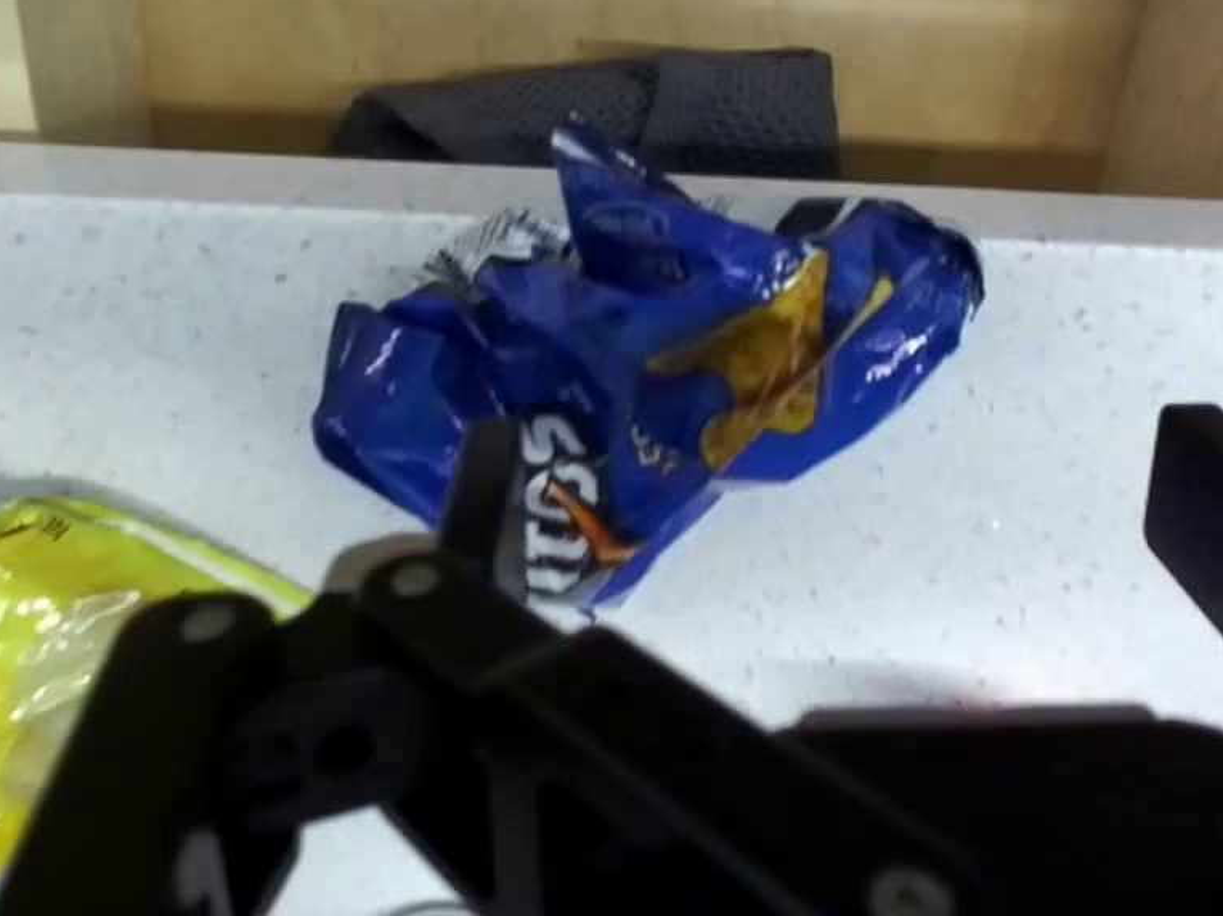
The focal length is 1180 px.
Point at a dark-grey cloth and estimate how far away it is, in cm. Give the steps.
Pixel: (711, 111)
Edge pixels: (356, 99), (834, 114)
Size in the image = √((834 − 356)² + (114 − 99)²) = 478 px
Real size ≈ 15.9 cm
Distance from the camera = focal length × real size / size in the image = 1180 × 15.9 / 478 = 39.3 cm
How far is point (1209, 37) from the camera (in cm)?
36.1
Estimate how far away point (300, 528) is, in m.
0.303
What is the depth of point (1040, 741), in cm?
9.5
